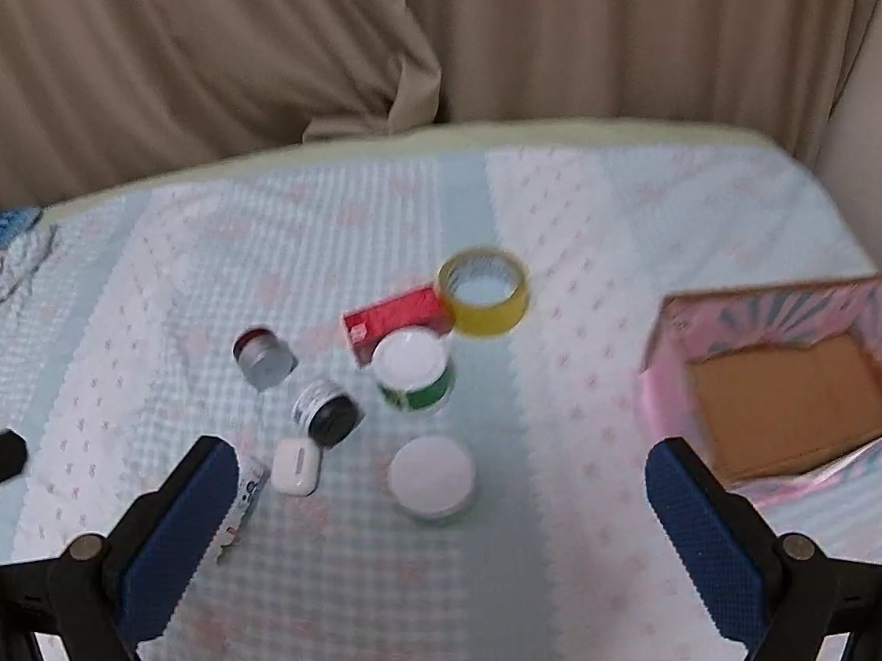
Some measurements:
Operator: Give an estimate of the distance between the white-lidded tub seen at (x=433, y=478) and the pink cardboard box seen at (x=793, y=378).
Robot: They're about 38.6 centimetres apart.
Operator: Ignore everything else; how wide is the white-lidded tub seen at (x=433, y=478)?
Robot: I'd put it at 7.4 centimetres.
